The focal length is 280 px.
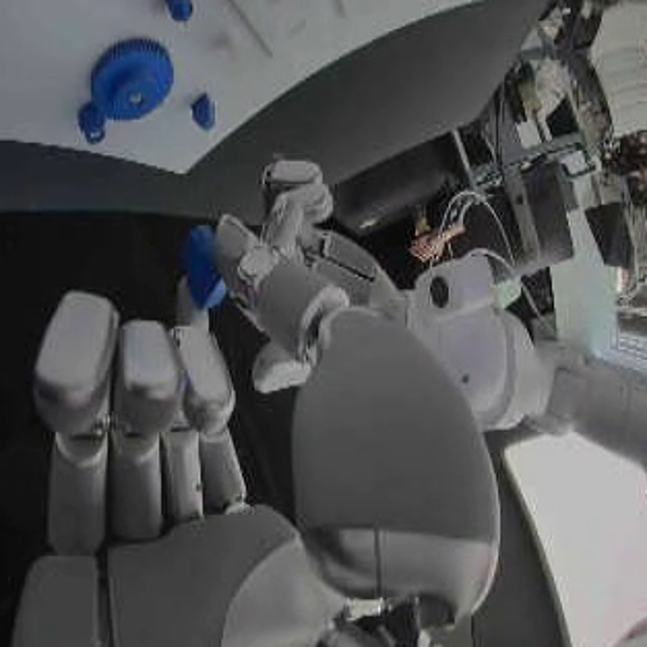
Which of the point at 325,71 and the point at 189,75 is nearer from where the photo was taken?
the point at 189,75

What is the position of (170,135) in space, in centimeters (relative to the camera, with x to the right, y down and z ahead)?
(-14.5, -15.9, 23.3)

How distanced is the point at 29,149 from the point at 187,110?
14.5cm

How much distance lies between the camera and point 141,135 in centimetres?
20.6

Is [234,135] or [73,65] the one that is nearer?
[73,65]

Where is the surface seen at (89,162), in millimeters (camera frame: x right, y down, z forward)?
(-217, -135, 192)

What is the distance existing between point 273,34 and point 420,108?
35.0 cm

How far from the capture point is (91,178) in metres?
0.215

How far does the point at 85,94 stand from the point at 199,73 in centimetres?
9.2

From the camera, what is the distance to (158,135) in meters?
0.222

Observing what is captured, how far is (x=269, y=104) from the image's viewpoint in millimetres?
275

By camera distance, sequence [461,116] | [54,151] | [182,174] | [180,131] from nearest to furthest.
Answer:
[54,151]
[180,131]
[182,174]
[461,116]

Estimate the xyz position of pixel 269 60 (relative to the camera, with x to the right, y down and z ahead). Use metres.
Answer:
(-0.036, -0.190, 0.210)

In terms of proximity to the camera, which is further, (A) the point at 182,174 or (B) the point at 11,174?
(A) the point at 182,174

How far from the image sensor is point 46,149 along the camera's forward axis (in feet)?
0.455

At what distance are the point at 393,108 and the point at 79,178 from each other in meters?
0.444

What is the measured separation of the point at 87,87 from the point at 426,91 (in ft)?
1.463

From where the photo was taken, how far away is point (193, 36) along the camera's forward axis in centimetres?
14.6

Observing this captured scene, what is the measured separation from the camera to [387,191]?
1396 mm

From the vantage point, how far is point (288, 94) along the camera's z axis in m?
0.273

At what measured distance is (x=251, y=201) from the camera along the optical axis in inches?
21.96

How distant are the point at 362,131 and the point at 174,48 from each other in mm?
368

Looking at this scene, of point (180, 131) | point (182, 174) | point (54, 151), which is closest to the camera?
point (54, 151)
